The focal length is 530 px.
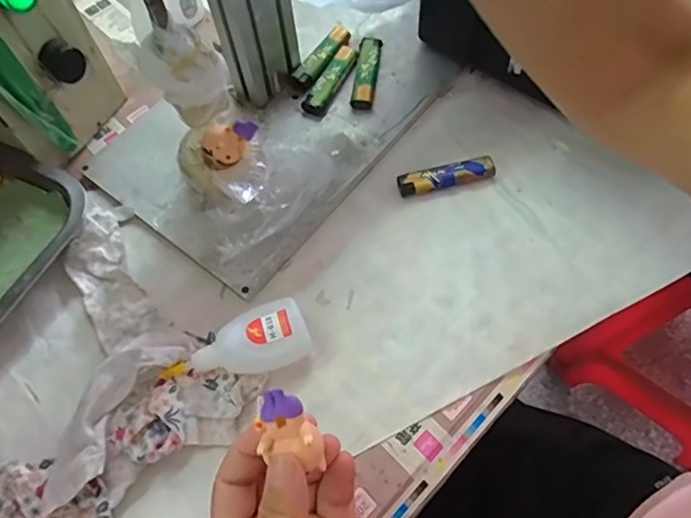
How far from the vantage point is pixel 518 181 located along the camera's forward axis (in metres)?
0.442

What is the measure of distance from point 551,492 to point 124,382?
30.9cm

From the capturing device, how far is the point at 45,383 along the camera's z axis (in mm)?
380

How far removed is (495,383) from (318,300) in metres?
0.141

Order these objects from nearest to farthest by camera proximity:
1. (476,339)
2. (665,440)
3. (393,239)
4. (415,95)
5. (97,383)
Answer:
(97,383) < (476,339) < (393,239) < (415,95) < (665,440)

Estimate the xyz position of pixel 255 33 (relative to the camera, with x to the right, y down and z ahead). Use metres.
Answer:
(-0.073, -0.183, 0.428)

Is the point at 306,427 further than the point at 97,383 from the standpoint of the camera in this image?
No

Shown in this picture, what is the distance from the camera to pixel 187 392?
356 millimetres

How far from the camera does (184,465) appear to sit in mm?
350

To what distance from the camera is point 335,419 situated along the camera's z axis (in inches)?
14.44

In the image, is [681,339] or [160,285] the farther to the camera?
[681,339]

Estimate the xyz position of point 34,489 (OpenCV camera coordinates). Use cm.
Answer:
(-19.7, 14.6, 33.4)

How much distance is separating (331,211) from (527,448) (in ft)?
0.782

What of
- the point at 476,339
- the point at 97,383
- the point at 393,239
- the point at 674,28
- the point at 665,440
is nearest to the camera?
the point at 674,28

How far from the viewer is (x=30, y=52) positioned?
397 mm

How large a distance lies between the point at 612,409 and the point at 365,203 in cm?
82.1

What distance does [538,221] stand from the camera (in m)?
0.421

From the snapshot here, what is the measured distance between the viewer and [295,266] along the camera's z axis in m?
0.414

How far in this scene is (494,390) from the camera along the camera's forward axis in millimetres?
371

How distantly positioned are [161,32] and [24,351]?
257 mm

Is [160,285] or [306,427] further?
[160,285]

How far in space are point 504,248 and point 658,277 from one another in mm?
114

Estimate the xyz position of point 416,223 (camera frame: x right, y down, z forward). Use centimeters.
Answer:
(5.8, -2.9, 42.8)
